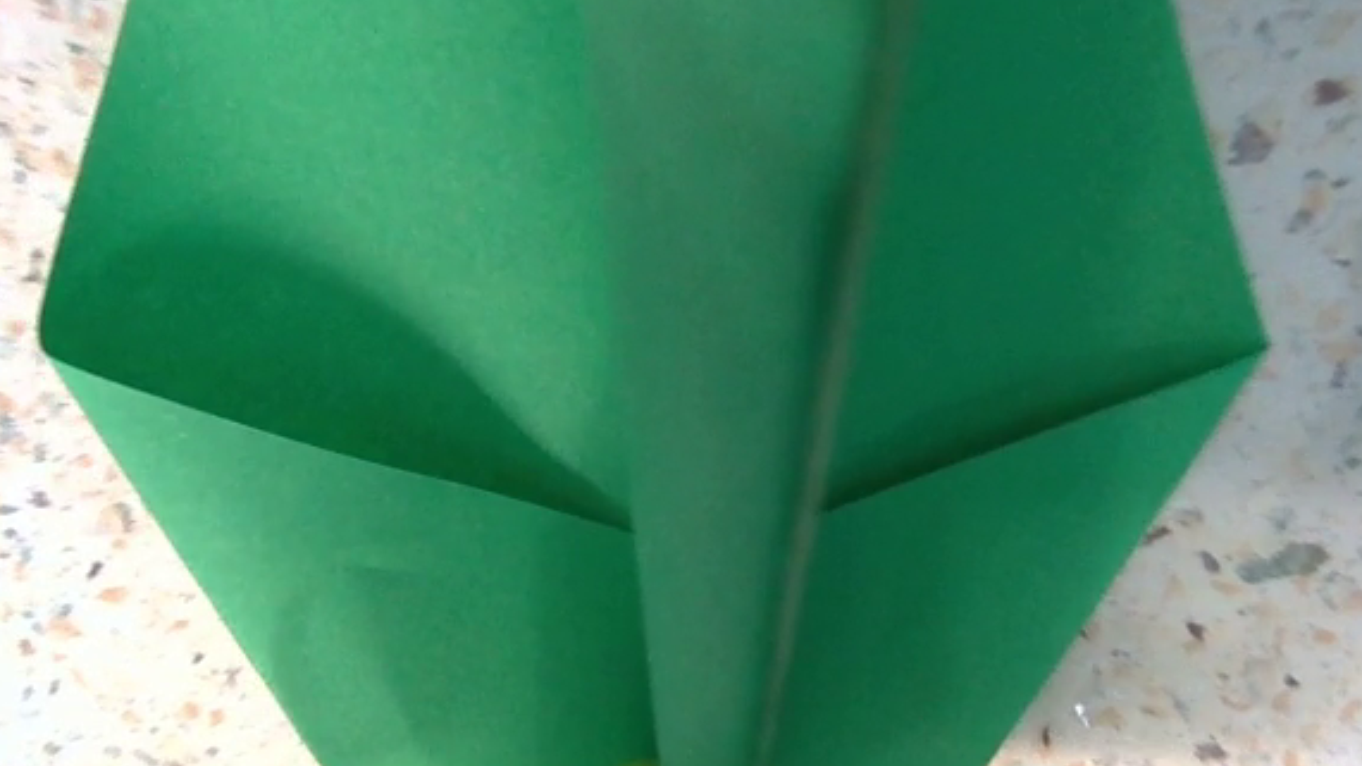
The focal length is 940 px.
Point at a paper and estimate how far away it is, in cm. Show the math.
Pixel: (549, 251)
Endpoints: (118, 453), (1191, 453)
Size in pixels = 1191 - 118 = 1073 px
Physical size ≈ 9.1 cm
Distance from the camera = focal length × physical size / size in pixels = 940 × 9.1 / 1073 = 8.0 cm
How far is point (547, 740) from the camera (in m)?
0.09
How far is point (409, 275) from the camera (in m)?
0.07
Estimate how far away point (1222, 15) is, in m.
0.07
